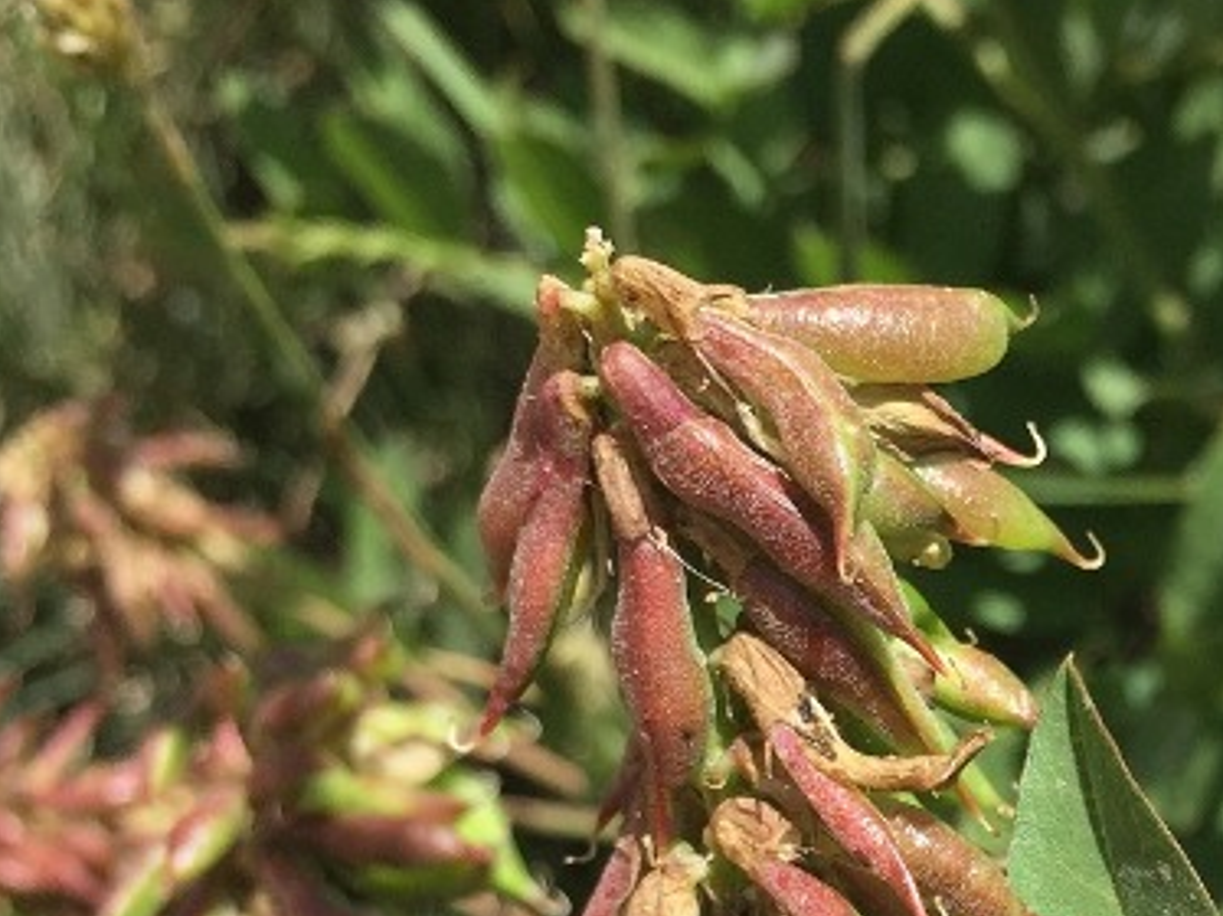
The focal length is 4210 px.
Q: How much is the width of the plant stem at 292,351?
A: 0.2 cm
